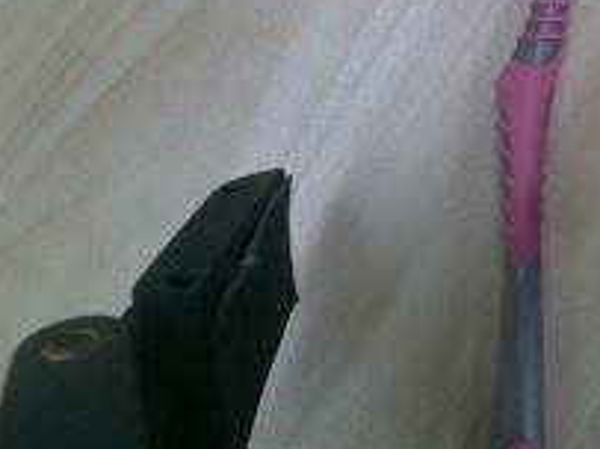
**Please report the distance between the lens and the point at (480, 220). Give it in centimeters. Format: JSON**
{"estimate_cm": 12.4}

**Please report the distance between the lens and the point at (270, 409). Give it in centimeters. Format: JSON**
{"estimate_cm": 13.3}

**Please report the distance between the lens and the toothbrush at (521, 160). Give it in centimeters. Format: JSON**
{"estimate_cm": 11.7}

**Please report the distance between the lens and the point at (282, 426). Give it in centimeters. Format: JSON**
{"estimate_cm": 13.2}

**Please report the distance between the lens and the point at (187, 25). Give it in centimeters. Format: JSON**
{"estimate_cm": 13.6}

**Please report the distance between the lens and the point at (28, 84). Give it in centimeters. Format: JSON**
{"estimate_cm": 14.2}

